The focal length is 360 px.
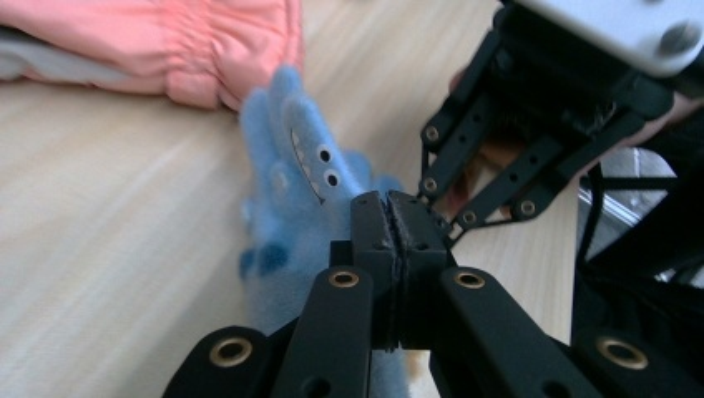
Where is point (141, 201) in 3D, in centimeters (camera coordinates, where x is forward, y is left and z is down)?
(15.8, 9.3, 0.1)

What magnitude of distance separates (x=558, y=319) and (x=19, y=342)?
24.1 cm

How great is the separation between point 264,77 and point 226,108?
48 mm

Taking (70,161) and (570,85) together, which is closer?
(570,85)

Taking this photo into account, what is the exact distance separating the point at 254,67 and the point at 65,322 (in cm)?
12.3

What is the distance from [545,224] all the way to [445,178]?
0.119 m

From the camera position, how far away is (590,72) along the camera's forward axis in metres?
0.121

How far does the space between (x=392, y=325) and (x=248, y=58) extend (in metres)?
0.133

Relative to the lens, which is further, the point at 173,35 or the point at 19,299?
the point at 173,35

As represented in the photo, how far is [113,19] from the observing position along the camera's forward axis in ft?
0.483

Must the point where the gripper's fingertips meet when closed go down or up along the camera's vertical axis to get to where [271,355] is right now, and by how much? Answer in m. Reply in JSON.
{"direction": "down", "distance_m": 0.017}

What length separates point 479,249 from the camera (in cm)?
20.5

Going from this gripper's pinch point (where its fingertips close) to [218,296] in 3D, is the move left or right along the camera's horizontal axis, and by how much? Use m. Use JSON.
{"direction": "left", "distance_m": 0.065}

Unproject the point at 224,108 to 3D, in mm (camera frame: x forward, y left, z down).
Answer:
(197, 70, -50)

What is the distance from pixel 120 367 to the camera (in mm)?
127

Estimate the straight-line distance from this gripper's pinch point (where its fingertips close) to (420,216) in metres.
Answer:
0.024

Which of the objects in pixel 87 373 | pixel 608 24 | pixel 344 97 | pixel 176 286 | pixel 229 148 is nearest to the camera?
pixel 608 24

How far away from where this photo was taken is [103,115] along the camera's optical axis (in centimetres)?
17.2

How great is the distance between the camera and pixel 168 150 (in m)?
0.174

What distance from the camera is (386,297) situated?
0.080 meters

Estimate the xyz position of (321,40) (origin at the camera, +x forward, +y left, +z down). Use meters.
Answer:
(0.256, 0.022, -0.113)

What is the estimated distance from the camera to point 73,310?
13.0cm

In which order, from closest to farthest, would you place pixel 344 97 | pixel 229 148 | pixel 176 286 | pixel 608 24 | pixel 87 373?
pixel 608 24, pixel 87 373, pixel 176 286, pixel 229 148, pixel 344 97

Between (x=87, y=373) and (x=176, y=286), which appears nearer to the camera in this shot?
(x=87, y=373)

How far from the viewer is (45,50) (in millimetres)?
148

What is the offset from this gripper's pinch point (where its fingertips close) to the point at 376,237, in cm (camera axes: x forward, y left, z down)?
(-3.1, 0.4, 0.1)
